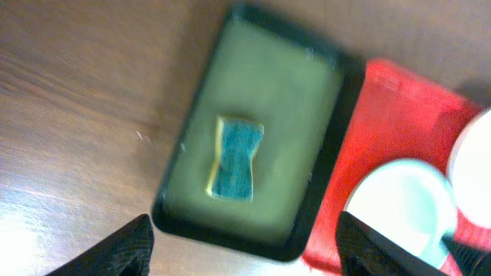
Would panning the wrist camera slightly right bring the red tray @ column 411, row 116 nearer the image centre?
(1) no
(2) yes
(2) yes
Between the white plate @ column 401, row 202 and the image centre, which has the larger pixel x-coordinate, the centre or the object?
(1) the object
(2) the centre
(1) the object
